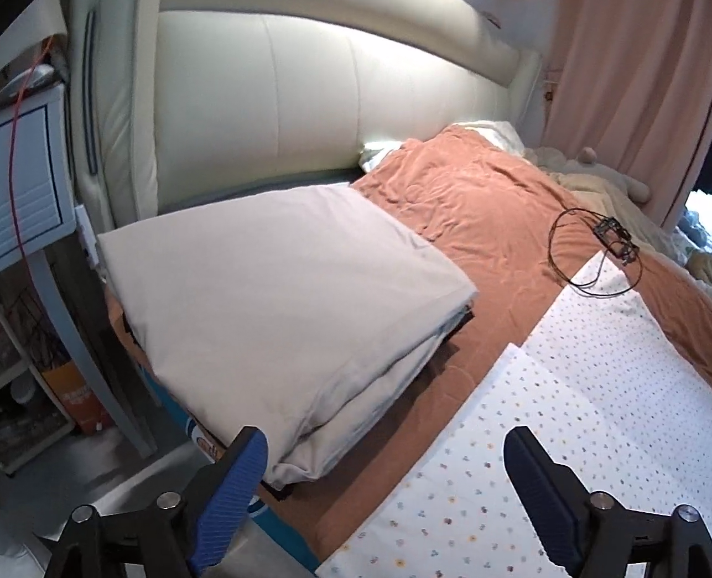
> Report the point-to-point distance between the rust-orange quilted bedspread @ column 492, row 218 and the folded beige cloth garment @ column 281, row 306. [mm] Tell me briefly.
That's roughly 598 mm.
> What distance is the folded beige cloth garment @ column 281, row 306 from the camera at, in mm? Tell me briefly.
274 mm from the camera.
> What's the camera's distance to the cream padded leather headboard @ column 281, row 90, in mm? Tell me briefly.
Looks like 558 mm.
> From this vantage point, how far off is the rust-orange quilted bedspread @ column 492, row 218, in mm? Tell me briefly.
Looks like 712 mm.
